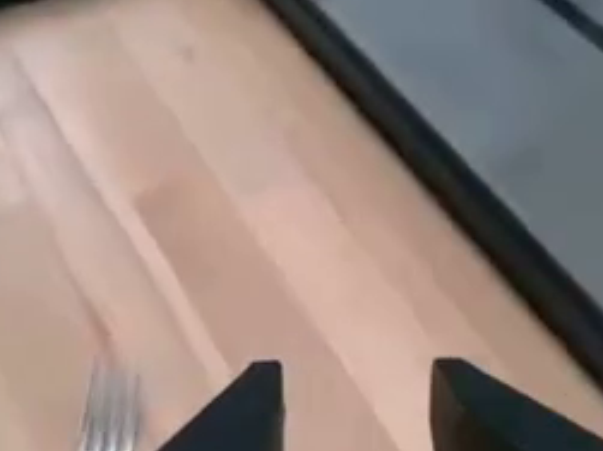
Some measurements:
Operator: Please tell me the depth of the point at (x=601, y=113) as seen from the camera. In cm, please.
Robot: Around 171.7 centimeters.
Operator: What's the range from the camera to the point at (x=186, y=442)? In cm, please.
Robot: Around 7.8 centimeters.
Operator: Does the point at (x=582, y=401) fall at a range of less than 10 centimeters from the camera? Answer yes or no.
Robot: No.
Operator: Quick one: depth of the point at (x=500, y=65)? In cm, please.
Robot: Around 179.9 centimeters.
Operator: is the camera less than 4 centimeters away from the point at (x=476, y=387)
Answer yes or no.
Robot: No.
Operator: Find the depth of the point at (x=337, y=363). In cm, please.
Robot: Around 35.9 centimeters.
